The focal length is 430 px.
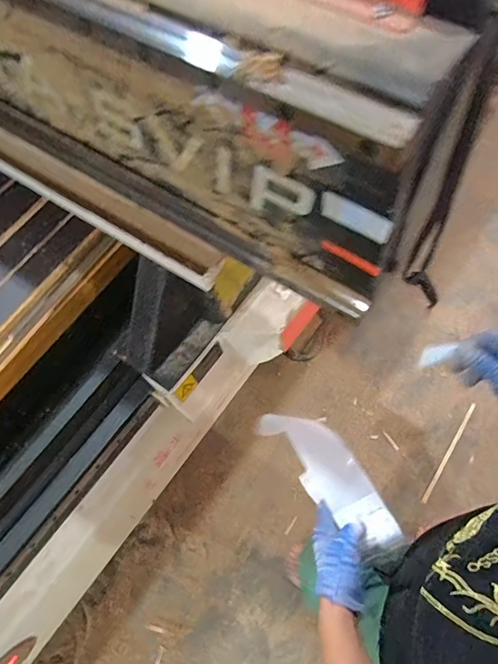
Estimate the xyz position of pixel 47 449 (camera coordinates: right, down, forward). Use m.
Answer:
(-0.390, 0.232, 0.830)

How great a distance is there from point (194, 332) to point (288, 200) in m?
0.41

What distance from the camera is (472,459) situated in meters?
1.23

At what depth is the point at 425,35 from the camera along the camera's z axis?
0.873 feet

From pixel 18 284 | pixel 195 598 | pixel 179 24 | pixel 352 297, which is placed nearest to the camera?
pixel 179 24

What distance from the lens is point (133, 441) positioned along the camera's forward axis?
967 mm

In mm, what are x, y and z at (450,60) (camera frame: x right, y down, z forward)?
(115, -151, 260)

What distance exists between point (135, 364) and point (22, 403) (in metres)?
0.24

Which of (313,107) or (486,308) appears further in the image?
(486,308)

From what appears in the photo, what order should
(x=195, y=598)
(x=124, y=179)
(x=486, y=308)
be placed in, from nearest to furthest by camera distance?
(x=124, y=179), (x=195, y=598), (x=486, y=308)

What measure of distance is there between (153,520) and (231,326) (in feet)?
2.54

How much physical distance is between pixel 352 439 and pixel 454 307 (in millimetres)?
547

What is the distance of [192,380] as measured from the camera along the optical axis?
30.04 inches

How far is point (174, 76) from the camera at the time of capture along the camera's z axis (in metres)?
0.34

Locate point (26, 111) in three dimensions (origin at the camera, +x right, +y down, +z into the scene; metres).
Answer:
(-0.273, -0.266, 0.589)

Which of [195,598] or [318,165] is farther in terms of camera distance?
[195,598]

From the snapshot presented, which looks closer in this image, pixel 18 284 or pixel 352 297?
pixel 352 297

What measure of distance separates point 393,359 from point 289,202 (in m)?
1.10

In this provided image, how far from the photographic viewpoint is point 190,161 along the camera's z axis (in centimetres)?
43.5

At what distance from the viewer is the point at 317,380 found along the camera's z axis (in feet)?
4.47

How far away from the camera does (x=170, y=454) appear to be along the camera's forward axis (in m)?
1.01

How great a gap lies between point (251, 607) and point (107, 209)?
1.11m

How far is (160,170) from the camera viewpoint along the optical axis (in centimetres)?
48.4
